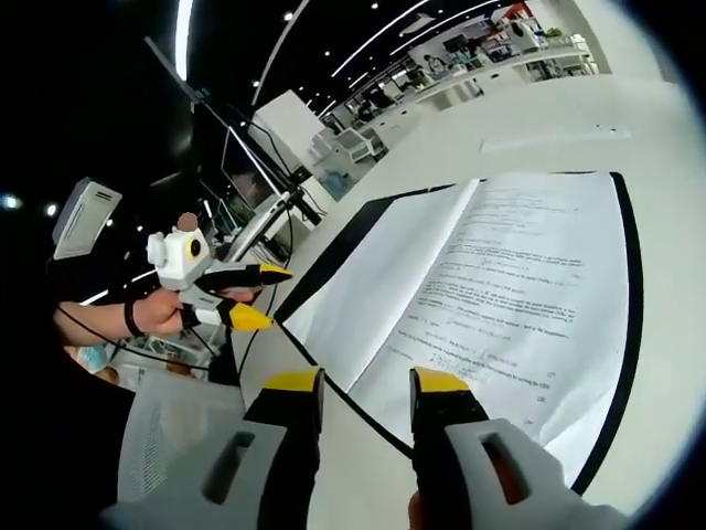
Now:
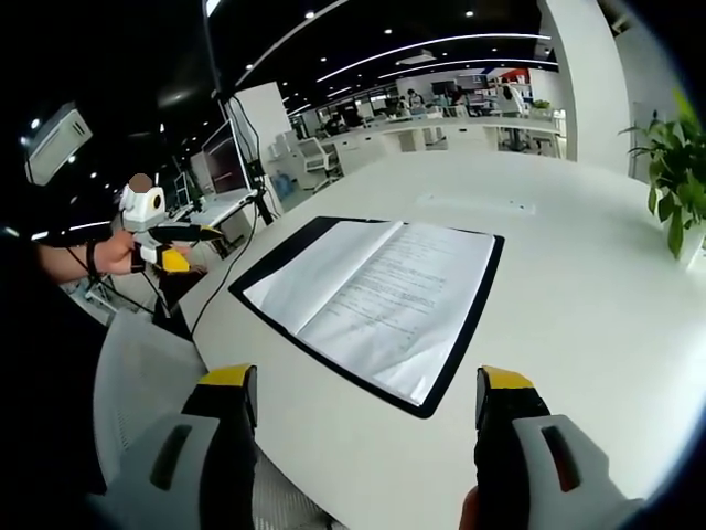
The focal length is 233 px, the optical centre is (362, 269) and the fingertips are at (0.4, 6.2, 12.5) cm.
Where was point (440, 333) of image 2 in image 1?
[597, 377]
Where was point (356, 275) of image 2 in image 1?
[431, 278]
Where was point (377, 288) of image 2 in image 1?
[471, 298]
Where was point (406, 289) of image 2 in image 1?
[521, 292]
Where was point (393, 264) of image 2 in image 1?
[486, 247]
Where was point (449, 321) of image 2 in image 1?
[606, 350]
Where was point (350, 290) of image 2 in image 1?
[424, 310]
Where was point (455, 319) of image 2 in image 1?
[613, 343]
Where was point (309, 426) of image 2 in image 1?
out of view
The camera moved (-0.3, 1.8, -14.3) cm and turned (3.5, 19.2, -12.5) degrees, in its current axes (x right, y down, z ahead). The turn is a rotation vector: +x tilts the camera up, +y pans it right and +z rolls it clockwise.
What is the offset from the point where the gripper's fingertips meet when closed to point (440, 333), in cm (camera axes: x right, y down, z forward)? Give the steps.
Same point in image 1: (597, 377)
Lens distortion: too large to triangulate
Estimated depth ≈ 23.9 cm
Right of the camera ≈ 8.6 cm
Down from the camera ≈ 6.9 cm
Offset = (right, down, depth) - fingertips = (8.6, 6.9, 23.9) - (0.4, 6.2, 12.5) = (8.2, 0.7, 11.4) cm
Between the fingers? no
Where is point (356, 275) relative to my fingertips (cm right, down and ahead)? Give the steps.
Same point in image 1: (431, 278)
Lens distortion: small
With the camera's turn undone = (431, 278) rotated by (-3.5, -19.2, 12.5) degrees = (347, 298)
Shift in y = 298 - 275 = 23 px
Pixels from centre = 298 - 269 = 29 px
Depth = (focal length * move down - pixels from centre * move ahead) / shift = (233 * 1.8 - 29 * (-14.3)) / 23 = (419.4 - (-414.7)) / 23 = 834.1 / 23 = 36.3 cm
Right of the camera = (x - centre x) * depth / focal length = (356 - 362) * 36.3 / 233 = -0.9 cm
Down from the camera = (y - centre y) * depth / focal length = (275 - 269) * 36.3 / 233 = 0.9 cm
Offset = (right, down, depth) - fingertips = (-0.9, 0.9, 36.3) - (0.4, 6.2, 12.5) = (-1.3, -5.3, 23.8) cm
Between the fingers? no
